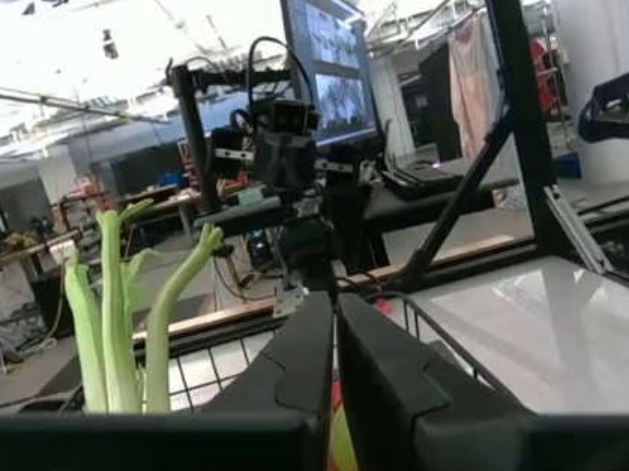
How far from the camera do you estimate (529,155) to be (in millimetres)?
687

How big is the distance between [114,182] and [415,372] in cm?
433.2

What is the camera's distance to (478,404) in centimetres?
6.1

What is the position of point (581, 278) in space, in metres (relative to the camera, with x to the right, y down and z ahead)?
(0.272, 0.044, 0.508)

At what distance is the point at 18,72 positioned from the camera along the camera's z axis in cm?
384.8

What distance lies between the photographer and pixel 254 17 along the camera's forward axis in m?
3.96

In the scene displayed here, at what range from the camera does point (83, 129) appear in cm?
406.9

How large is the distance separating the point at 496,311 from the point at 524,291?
0.05m

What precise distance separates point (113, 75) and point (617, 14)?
3.68 m

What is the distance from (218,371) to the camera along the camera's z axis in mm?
519

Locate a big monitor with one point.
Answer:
[322,36]

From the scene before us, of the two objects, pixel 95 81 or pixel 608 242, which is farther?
pixel 95 81

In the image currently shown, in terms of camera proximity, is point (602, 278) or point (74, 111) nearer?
point (602, 278)

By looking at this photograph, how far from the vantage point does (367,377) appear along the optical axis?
0.08 meters

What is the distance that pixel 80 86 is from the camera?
3997mm

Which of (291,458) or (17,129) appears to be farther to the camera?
(17,129)

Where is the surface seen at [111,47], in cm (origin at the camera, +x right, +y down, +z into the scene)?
(-170.0, -157.9, 394.6)

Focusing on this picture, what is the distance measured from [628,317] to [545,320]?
0.06 meters
